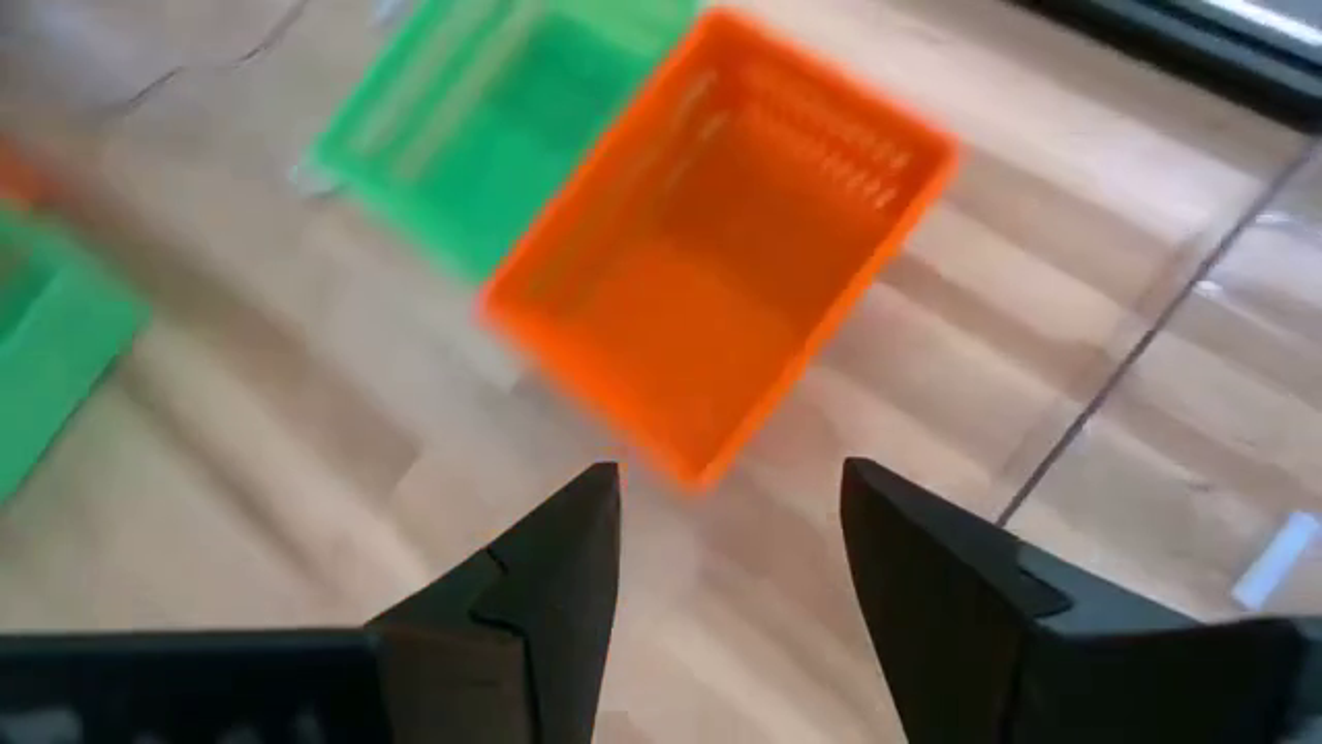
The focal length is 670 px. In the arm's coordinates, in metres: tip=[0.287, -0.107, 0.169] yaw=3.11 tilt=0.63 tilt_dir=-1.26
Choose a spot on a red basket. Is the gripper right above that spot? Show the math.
Red basket: at (711, 269)
Where the gripper would land: (803, 512)
Gap right in the image ≈ -0.036 m
Gap up in the image ≈ 0.109 m
Image right, in the arm's axes = (cos(yaw), sin(yaw)) = (cos(3.11), sin(3.11)) = (-1.000, 0.032)
Image up, in the arm's axes = (-sin(yaw), cos(yaw)) = (-0.032, -1.000)
Move = gap right × image right + gap up × image up = -0.036 × (-1.000, 0.032) + 0.109 × (-0.032, -1.000) = (0.033, -0.110) m
New position = tip + move = (0.287, -0.107) + (0.033, -0.110) = (0.320, -0.217) m
Distance to move = √(0.033² + (-0.110)²) = 0.115 m
Lined up (within 0.02 m)? 0.115 ≥ 0.02, so no
